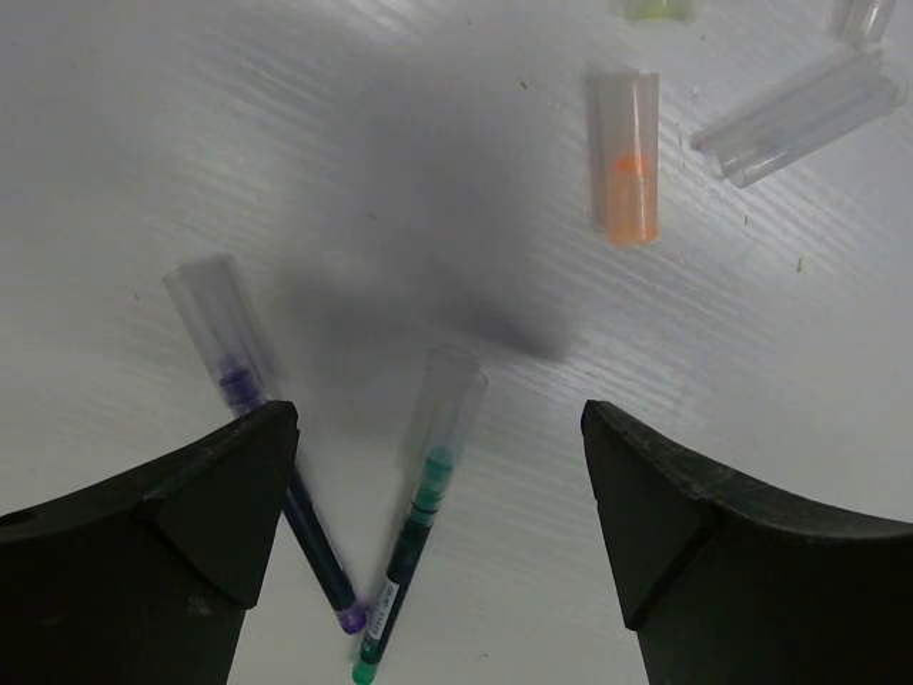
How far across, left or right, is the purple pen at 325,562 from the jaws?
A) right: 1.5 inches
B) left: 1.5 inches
B)
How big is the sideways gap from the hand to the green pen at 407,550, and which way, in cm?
left: 1.2 centimeters
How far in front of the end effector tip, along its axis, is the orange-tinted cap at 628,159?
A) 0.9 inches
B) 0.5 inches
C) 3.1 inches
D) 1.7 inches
D)
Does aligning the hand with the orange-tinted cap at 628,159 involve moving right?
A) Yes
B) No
A)
